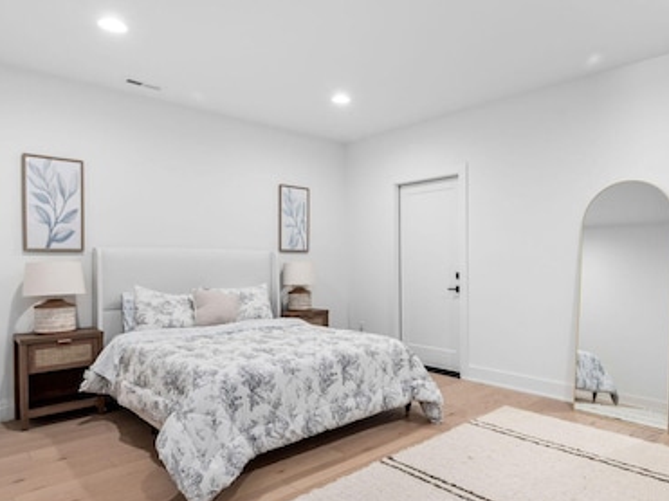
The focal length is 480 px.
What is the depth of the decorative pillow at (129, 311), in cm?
385.5
